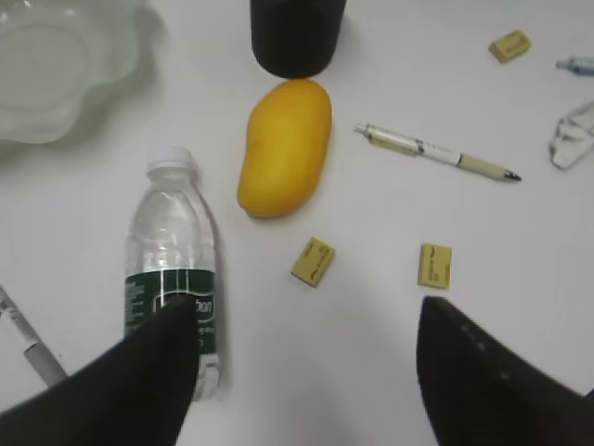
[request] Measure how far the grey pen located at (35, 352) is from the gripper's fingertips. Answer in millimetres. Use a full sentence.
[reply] The Euclidean distance from the gripper fingertips to the grey pen located at (35, 352) is 269 mm.
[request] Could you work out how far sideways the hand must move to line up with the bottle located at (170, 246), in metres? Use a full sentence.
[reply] The side offset from the fingertips to the bottle located at (170, 246) works out to 0.084 m to the left.
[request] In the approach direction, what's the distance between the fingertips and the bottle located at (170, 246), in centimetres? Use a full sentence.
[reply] The fingertips would come level with the bottle located at (170, 246) after a forward move of 16.0 cm.
